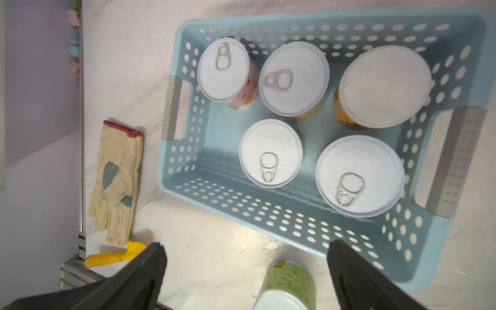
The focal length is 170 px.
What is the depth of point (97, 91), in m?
0.42
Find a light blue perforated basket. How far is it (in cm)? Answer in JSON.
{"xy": [268, 212], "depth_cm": 22.4}
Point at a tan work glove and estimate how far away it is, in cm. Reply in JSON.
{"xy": [116, 182], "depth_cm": 37.5}
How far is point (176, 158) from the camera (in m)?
0.25
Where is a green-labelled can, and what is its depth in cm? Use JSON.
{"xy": [288, 284], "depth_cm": 21.5}
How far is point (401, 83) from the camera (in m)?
0.15
